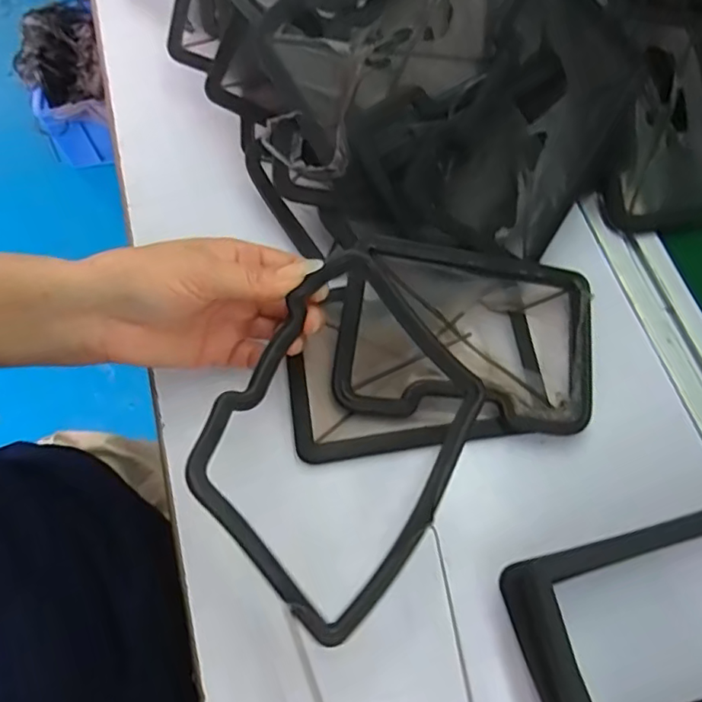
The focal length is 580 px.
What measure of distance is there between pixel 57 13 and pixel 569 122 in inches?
61.08

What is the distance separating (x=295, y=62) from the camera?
31.9cm

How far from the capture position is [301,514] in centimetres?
31.1

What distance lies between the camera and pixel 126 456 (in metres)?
0.462

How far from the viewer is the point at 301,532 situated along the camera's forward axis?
12.07 inches

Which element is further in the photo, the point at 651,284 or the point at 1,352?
the point at 651,284

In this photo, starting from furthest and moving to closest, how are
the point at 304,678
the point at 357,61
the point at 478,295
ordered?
the point at 478,295
the point at 357,61
the point at 304,678

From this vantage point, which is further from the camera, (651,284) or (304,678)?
(651,284)

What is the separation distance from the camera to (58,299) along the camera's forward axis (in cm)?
27.6

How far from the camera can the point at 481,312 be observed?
35.0 centimetres

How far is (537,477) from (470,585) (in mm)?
71

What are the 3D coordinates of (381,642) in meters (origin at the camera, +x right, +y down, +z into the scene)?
(0.016, 0.147, 0.290)

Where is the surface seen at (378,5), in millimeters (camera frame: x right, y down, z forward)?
(15, -188, 313)

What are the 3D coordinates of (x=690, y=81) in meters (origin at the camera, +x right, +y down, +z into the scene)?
(0.235, -0.187, 0.399)

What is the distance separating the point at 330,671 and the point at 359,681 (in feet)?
0.049

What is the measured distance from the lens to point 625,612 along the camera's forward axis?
28.5cm

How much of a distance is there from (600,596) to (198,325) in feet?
0.810

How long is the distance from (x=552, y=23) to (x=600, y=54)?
37 mm

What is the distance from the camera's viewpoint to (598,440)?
13.06 inches

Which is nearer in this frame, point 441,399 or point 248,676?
point 248,676

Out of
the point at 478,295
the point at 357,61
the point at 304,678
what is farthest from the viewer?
the point at 478,295

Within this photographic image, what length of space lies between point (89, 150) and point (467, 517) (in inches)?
55.54

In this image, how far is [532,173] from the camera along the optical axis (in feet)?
1.149
